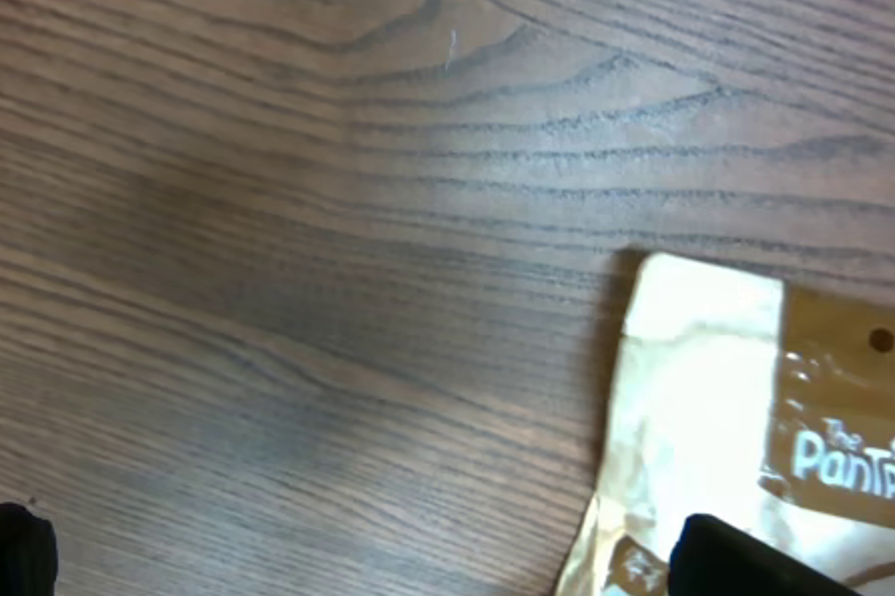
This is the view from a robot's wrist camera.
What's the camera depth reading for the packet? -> 22.4 cm or so.
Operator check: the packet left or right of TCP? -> I'd say right.
